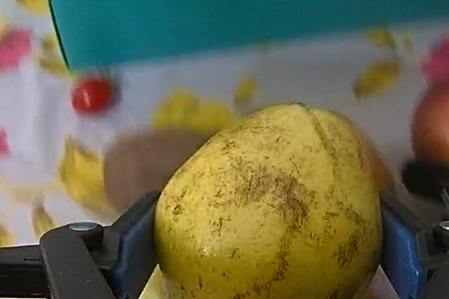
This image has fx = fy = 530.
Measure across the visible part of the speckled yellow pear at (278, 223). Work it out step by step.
Physical size ≈ 5.6 cm
Edge pixels: (153, 223), (382, 223)
Size in pixels = 382 − 153 = 229 px
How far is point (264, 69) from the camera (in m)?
0.313
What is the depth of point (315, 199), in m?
0.116
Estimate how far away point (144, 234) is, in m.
0.118
